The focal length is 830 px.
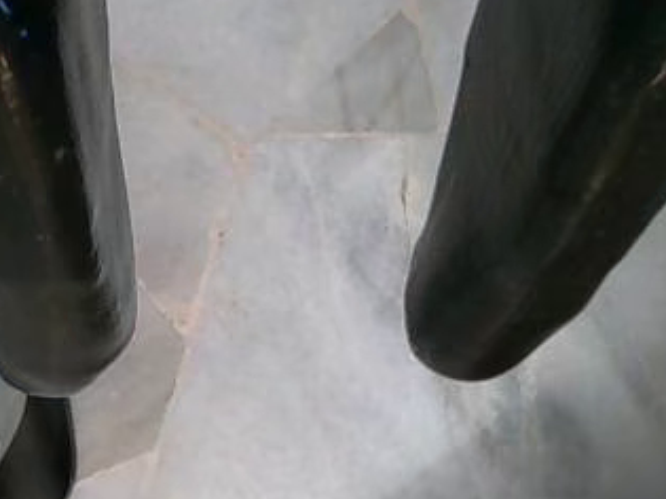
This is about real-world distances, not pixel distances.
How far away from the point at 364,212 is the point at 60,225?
1.935 ft

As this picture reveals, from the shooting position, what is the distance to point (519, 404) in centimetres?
65.6

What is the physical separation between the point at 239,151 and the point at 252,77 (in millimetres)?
58

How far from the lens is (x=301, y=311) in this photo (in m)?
0.63

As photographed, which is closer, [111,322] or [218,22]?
[111,322]

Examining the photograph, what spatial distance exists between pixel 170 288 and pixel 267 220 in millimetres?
89

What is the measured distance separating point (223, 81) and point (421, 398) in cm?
28.2

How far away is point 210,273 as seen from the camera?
0.62 m

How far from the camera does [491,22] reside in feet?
0.28

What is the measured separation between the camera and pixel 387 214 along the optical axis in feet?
2.15

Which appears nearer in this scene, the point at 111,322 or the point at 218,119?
the point at 111,322

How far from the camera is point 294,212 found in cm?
63.9

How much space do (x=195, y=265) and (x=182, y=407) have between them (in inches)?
4.14

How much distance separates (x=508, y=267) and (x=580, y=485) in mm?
626

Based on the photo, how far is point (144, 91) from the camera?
0.63 m

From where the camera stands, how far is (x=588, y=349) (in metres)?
0.68

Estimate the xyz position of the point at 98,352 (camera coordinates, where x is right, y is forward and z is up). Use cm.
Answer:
(-2.5, 8.8, -1.1)

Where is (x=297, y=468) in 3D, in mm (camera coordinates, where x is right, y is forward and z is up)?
(-26, 605, -161)

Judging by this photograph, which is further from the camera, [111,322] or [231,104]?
[231,104]

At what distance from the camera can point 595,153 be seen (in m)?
0.07

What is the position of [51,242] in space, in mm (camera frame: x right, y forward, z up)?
(-23, 66, 1)
